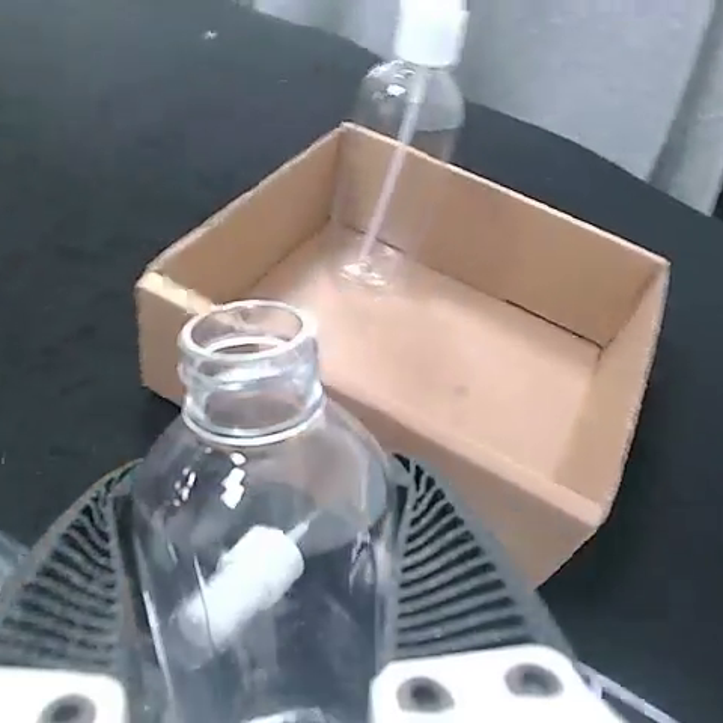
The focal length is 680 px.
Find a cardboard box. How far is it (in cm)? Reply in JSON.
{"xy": [499, 369], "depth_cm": 29.5}
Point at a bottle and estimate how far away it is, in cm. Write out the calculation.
Location: (265, 508)
Edges: (134, 512), (392, 512)
Span in the image = 392 − 134 = 258 px
Actual span ≈ 4.0 cm
Distance from the camera = focal length × actual span ÷ span in the image = 680 × 4.0 ÷ 258 = 10.5 cm
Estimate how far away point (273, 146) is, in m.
0.38
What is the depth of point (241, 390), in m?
0.10
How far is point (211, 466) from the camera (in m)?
0.10
